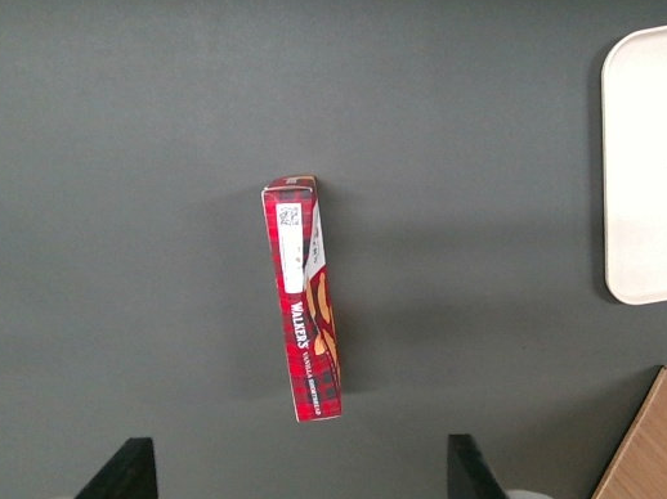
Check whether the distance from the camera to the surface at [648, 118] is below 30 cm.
No.
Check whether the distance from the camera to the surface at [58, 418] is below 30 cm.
No.
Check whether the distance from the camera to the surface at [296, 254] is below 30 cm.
No.
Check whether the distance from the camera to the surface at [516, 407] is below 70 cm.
Yes.
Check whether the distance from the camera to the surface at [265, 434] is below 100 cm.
Yes.
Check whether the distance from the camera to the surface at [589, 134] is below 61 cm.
Yes.
